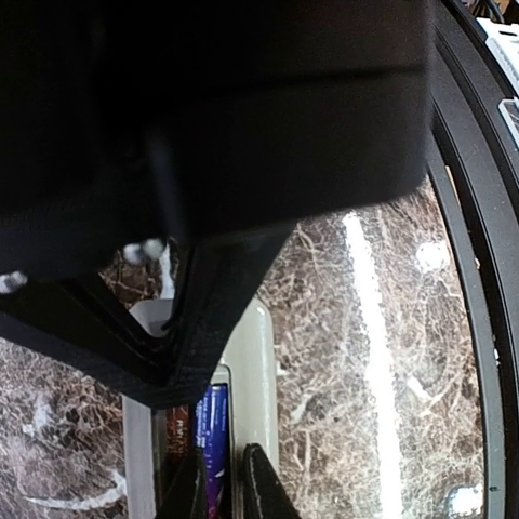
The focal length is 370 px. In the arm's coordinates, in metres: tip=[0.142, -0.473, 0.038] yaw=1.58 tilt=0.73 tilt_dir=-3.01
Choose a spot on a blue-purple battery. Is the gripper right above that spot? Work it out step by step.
Blue-purple battery: at (212, 408)
Where the gripper would land: (227, 454)
Offset right in the picture ≈ -0.004 m
Offset up in the picture ≈ 0.014 m
Picture right, in the arm's axes = (cos(yaw), sin(yaw)) = (cos(1.58), sin(1.58)) = (-0.009, 1.000)
Picture up, in the arm's axes = (-sin(yaw), cos(yaw)) = (-1.000, -0.009)
Move = offset right × picture right + offset up × picture up = -0.004 × (-0.009, 1.000) + 0.014 × (-1.000, -0.009) = (-0.014, -0.004) m
New position = tip + move = (0.142, -0.473) + (-0.014, -0.004) = (0.128, -0.477) m
Length of the move = √((-0.014)² + (-0.004)²) = 0.015 m
Lined up (within 0.02 m)? 0.015 < 0.02, so yes
